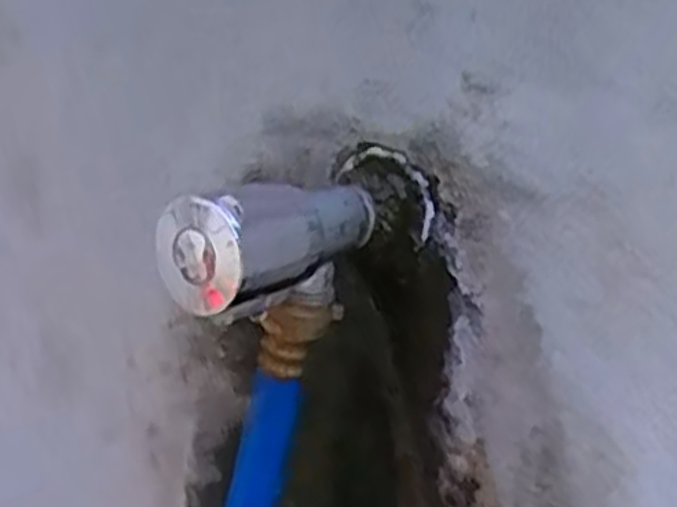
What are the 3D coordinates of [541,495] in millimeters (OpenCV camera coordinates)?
(64, 76, 296)

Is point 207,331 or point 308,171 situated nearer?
point 308,171

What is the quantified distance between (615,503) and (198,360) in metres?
0.175

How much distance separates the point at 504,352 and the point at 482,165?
0.193ft

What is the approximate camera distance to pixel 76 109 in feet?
1.332

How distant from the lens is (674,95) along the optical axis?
0.238 m

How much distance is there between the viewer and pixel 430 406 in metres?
0.311

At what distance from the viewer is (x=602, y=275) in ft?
0.857

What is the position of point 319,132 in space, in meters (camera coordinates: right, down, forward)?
(-0.006, -0.040, 0.306)

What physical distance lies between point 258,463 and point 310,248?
8.2cm

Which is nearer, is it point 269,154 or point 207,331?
point 269,154

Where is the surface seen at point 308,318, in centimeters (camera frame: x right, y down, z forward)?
(-0.9, 1.9, 27.3)

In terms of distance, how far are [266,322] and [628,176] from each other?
0.108m

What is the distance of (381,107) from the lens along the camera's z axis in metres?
0.287

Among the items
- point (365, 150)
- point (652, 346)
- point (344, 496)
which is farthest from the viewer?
point (344, 496)

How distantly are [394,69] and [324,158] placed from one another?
0.040 m

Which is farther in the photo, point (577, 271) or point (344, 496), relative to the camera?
point (344, 496)

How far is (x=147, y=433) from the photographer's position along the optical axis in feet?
1.372

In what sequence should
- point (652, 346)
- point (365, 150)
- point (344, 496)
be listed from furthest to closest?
point (344, 496), point (365, 150), point (652, 346)

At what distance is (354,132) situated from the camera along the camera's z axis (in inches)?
11.63

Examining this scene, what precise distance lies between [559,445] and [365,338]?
0.230ft

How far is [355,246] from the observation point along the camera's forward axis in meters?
0.277

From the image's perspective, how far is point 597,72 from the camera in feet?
0.810
